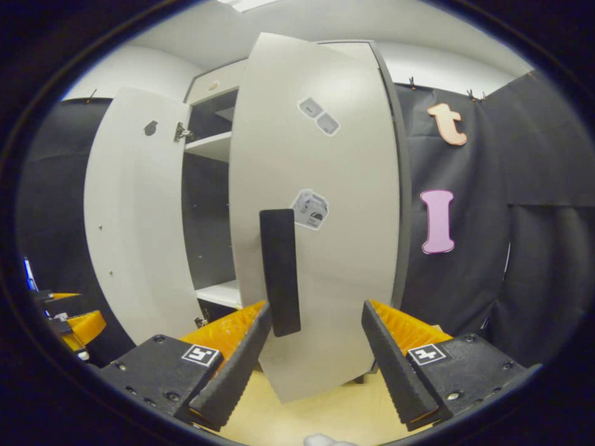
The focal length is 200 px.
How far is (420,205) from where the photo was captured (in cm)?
75.8

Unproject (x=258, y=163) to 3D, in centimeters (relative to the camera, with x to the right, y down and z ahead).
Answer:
(-5.1, -8.6, 23.9)

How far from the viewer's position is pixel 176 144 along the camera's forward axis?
0.403m

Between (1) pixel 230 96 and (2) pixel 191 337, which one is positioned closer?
(2) pixel 191 337

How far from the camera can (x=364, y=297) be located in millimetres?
280

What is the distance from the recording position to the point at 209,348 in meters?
0.070

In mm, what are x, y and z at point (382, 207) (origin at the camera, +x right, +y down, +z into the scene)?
(128, -28, 278)

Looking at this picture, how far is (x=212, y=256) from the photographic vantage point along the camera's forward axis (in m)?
0.582

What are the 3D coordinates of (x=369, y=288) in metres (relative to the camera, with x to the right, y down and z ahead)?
(0.111, 0.116, 0.280)

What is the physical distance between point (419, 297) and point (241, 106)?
104.7 centimetres

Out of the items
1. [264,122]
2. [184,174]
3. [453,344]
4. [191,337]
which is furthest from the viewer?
[184,174]

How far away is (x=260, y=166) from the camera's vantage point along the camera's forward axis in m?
0.240

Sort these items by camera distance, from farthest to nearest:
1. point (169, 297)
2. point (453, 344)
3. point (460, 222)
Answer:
point (460, 222), point (169, 297), point (453, 344)

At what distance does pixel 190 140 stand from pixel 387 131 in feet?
1.593

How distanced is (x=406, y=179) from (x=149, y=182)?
0.511m

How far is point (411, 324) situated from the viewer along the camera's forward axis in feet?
0.299

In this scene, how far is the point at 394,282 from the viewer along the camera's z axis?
291 millimetres

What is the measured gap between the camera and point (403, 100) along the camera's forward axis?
722 millimetres

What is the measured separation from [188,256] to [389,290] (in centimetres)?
48.7

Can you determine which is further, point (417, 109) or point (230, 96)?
point (417, 109)

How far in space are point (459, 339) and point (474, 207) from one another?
3.117 feet

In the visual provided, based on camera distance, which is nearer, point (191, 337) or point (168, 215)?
point (191, 337)

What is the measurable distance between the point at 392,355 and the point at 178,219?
0.514m
